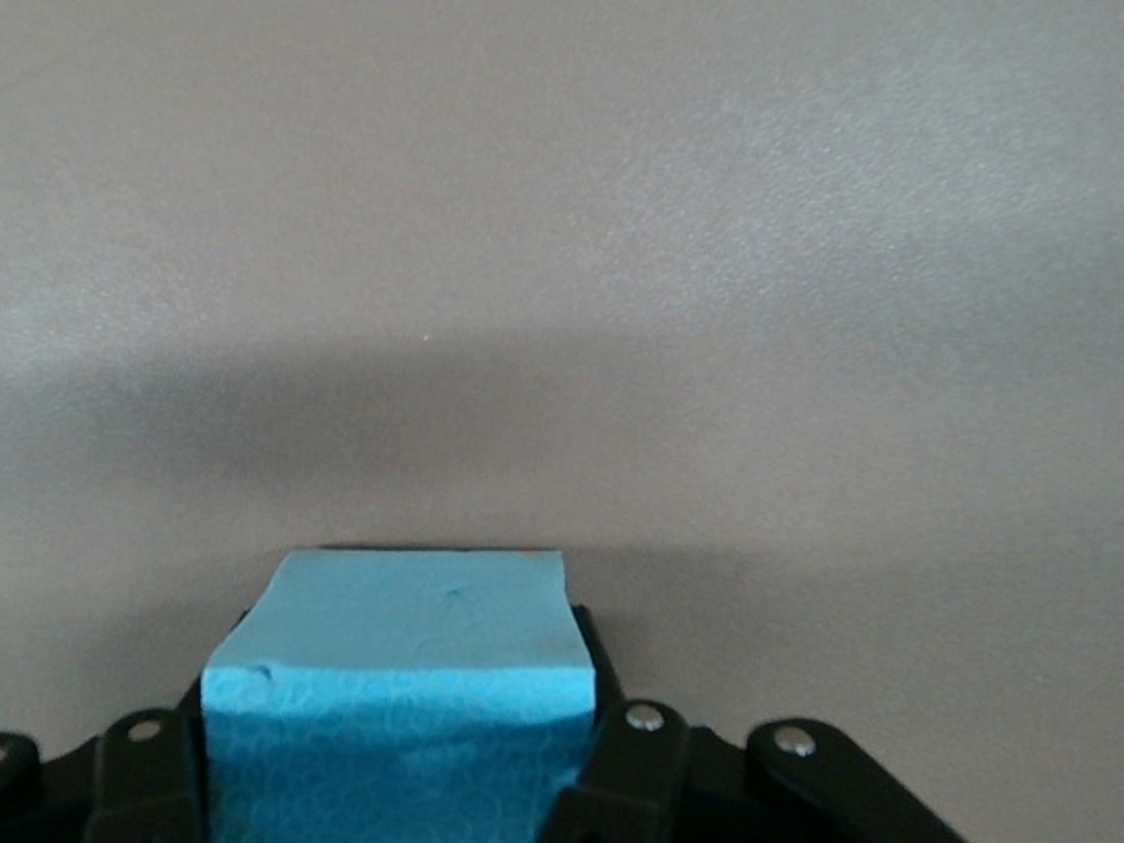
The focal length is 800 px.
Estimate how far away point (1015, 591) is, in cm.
16.4
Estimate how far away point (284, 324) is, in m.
0.175
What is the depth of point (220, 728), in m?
0.114
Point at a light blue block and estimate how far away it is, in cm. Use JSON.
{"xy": [398, 696], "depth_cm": 11.6}
